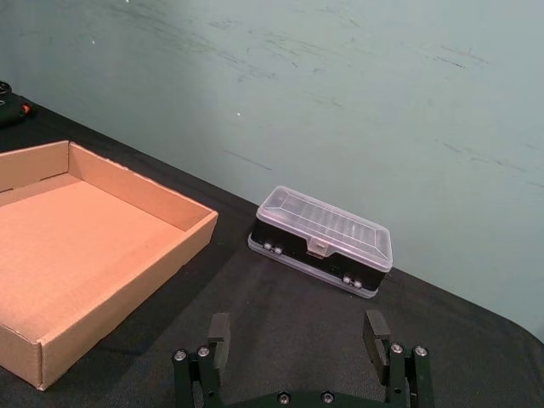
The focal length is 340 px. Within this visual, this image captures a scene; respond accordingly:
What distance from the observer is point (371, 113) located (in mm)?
628

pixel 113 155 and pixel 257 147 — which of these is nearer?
pixel 113 155

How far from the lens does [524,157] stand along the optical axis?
0.569m

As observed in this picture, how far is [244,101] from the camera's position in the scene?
2.315ft

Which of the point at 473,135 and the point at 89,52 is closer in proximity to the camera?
the point at 473,135

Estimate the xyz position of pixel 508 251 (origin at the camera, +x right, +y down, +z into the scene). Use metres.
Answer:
(0.452, 0.088, 0.631)

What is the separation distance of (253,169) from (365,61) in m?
0.315

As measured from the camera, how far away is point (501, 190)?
59.8 centimetres

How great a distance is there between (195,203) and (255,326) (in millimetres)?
142

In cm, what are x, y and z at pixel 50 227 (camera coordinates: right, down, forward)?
(-20.3, 2.1, 30.5)

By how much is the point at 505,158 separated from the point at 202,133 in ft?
1.971

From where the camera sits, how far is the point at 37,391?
0.625ft

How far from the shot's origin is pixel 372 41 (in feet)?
1.924

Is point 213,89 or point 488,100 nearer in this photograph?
point 488,100

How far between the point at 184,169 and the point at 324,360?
25.10 inches

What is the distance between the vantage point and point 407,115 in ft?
1.996

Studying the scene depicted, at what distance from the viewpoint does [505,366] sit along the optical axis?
0.348 metres
